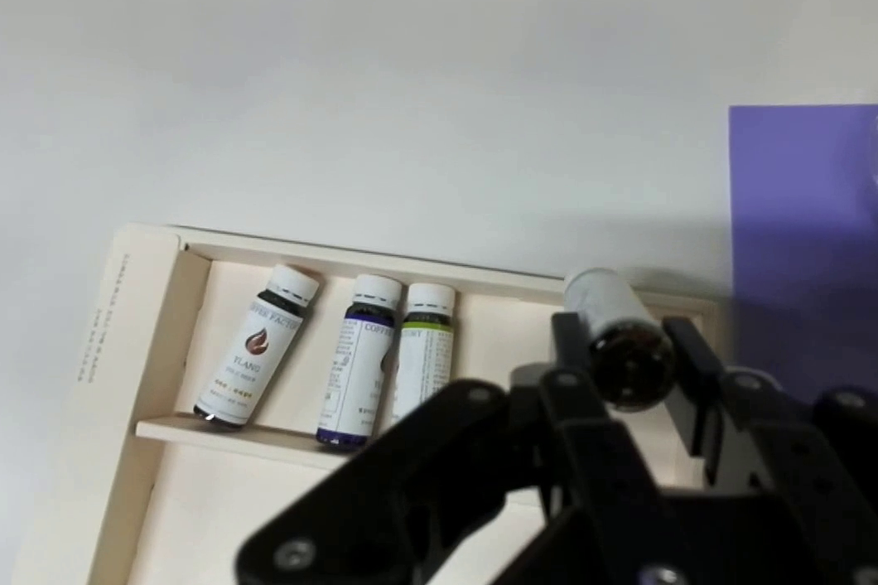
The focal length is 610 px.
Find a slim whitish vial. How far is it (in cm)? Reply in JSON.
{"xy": [424, 354], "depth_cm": 26.8}
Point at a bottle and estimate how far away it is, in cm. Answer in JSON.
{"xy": [229, 397], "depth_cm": 27.4}
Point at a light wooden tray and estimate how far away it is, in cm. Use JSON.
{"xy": [170, 486], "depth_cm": 28.7}
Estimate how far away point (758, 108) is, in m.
0.303
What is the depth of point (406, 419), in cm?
11.2
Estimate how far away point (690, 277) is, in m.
0.288
